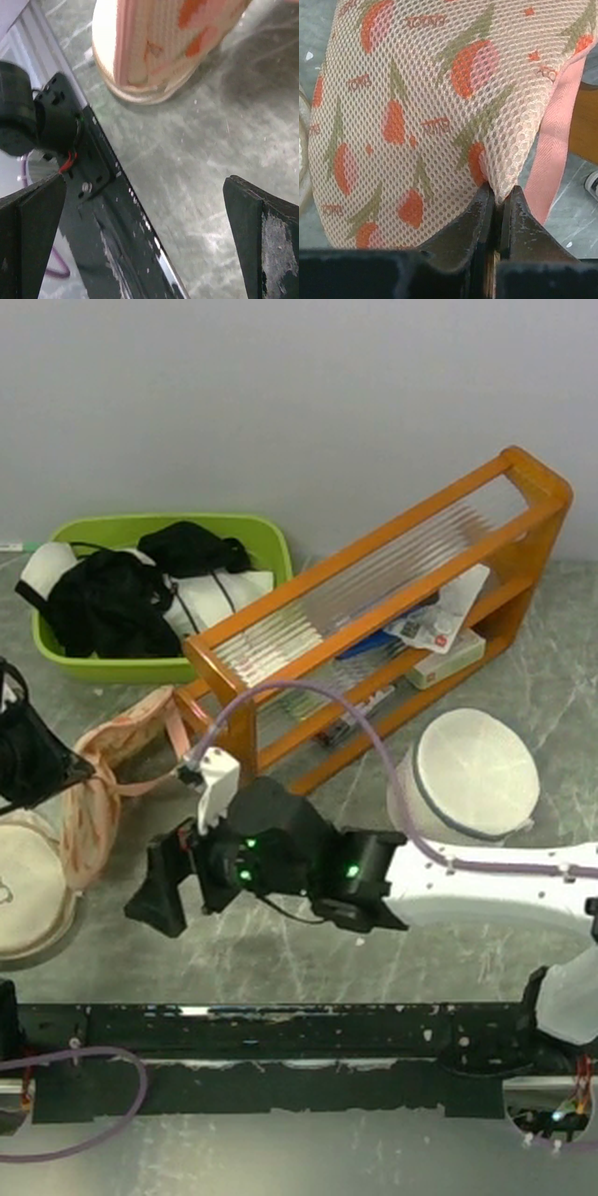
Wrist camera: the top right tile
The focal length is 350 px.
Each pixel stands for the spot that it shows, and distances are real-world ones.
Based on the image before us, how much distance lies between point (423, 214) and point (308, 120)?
5.67 inches

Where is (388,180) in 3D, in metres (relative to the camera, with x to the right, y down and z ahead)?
(-0.027, 0.015, 0.173)

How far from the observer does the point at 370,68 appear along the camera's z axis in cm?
17.2

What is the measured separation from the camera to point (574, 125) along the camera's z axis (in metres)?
0.312

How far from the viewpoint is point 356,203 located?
190 millimetres

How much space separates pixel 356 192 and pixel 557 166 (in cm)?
11.1

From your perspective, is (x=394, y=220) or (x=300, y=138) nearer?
(x=394, y=220)

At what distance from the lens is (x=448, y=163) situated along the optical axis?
0.150 meters

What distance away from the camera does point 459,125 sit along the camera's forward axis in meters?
0.144

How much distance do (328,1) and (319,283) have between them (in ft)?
0.904

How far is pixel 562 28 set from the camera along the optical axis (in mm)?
146

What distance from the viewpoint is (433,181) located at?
6.15 inches

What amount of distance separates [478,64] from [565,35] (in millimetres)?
40

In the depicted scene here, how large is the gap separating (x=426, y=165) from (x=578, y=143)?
0.679 ft

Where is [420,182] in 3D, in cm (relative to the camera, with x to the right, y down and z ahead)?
(-1.1, 1.5, 16.1)

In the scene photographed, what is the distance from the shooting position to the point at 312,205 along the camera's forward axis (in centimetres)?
31.6

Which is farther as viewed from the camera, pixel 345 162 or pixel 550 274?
pixel 345 162

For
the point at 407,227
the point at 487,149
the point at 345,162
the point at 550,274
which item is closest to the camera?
the point at 550,274

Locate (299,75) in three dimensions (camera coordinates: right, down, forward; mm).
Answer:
(-107, -54, 283)

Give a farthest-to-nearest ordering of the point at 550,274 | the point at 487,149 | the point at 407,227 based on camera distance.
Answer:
1. the point at 407,227
2. the point at 487,149
3. the point at 550,274

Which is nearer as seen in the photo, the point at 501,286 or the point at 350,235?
the point at 501,286

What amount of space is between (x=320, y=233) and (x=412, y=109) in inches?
8.38

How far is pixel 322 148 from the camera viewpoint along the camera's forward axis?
204 millimetres
